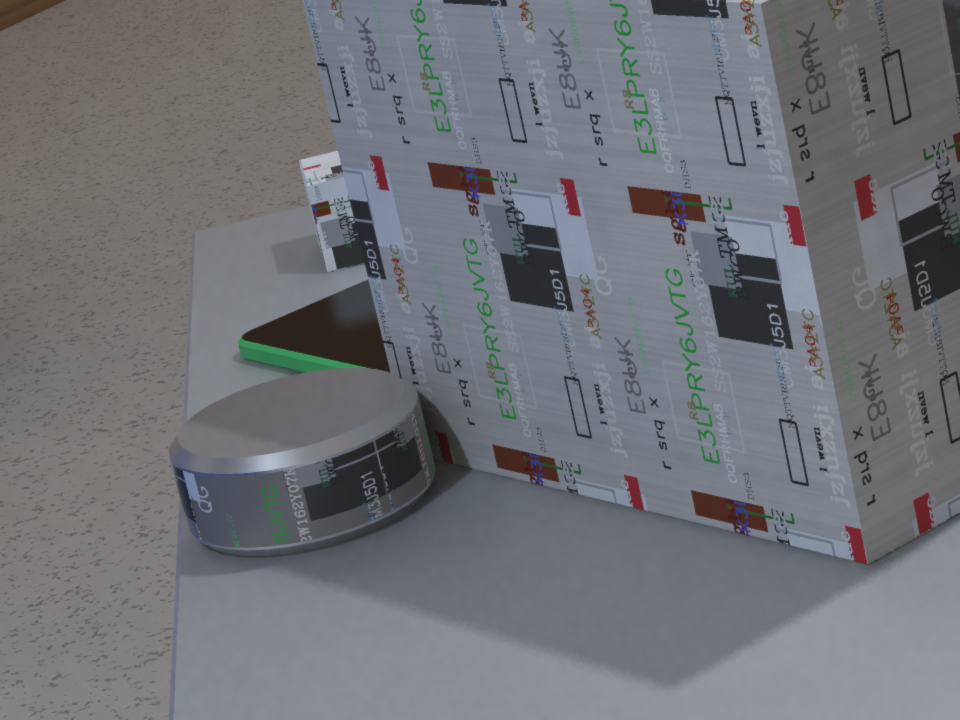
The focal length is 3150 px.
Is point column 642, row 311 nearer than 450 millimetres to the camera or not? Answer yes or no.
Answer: no
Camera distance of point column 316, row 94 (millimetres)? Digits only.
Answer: 4520
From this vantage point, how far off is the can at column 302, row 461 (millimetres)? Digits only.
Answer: 1006
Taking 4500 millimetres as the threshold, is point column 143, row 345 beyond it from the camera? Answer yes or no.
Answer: no
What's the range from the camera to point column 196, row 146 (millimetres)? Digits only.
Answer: 4377
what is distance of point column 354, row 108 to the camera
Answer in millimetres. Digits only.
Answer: 1033
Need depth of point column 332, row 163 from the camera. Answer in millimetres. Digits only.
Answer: 1329
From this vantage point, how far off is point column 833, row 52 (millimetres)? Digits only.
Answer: 877
